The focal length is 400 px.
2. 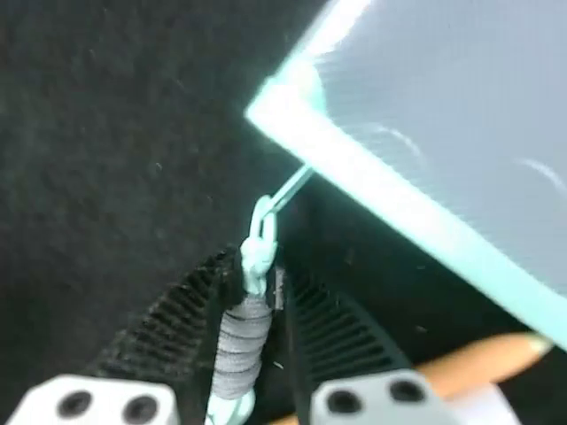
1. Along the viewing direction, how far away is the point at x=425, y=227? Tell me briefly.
0.129m.
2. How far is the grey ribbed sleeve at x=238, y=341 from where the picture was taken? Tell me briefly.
Around 0.133m.
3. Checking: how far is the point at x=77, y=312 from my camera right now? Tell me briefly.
Around 0.166m.
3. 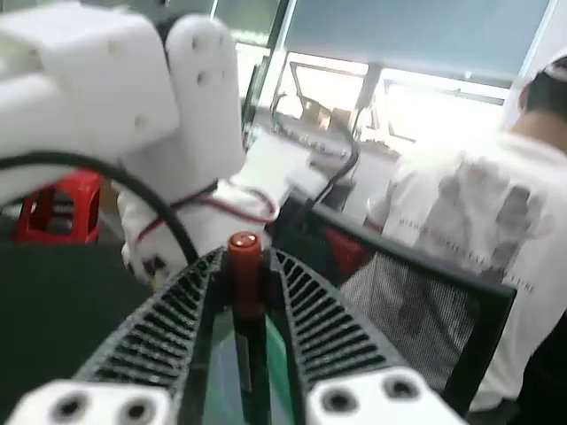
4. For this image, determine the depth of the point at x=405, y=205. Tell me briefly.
That's 0.726m.
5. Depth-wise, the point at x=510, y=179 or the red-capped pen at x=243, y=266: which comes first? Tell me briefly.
That would be the red-capped pen at x=243, y=266.
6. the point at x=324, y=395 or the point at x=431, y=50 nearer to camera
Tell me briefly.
The point at x=324, y=395 is in front.
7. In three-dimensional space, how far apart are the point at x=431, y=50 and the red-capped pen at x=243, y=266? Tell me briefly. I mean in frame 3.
Close to 3.244m.
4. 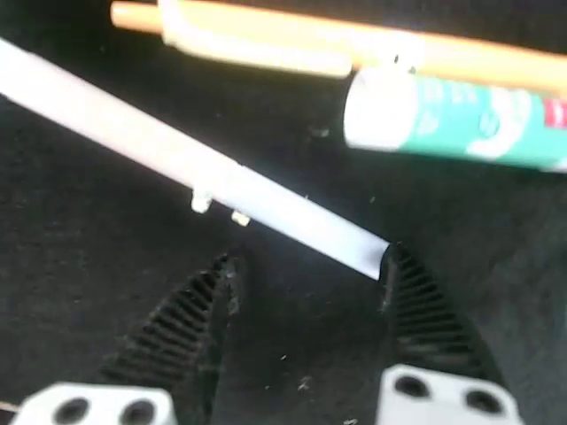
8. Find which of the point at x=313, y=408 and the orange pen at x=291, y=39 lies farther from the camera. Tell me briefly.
My answer is the point at x=313, y=408.
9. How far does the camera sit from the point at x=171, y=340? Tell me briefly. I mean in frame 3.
That's 0.092m.
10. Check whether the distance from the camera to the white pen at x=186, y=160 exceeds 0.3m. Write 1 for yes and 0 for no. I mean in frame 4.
0
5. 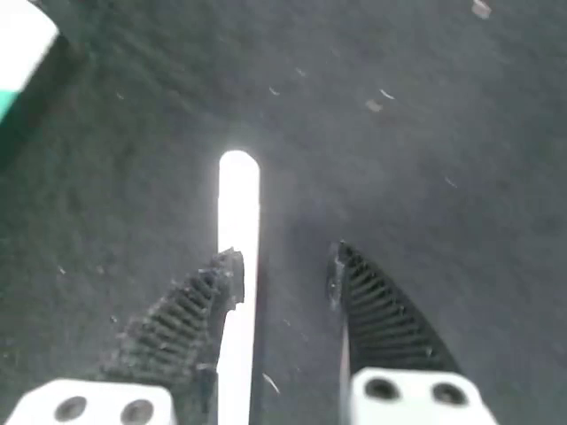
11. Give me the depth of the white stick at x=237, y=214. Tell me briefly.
Looks like 0.145m.
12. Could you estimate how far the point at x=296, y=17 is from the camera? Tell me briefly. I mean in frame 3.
Estimated at 3.585m.
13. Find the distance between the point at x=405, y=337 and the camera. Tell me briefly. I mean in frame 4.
Around 0.091m.
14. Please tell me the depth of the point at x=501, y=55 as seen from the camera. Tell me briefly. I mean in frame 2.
It's about 0.120m away.
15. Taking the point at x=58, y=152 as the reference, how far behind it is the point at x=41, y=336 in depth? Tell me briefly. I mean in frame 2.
0.024m, approximately.
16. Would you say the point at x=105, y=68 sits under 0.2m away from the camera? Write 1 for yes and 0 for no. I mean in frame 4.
1
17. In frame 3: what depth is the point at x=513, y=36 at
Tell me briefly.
Close to 2.618m.
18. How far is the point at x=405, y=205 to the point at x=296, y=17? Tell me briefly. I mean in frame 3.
Around 3.323m, point to point.
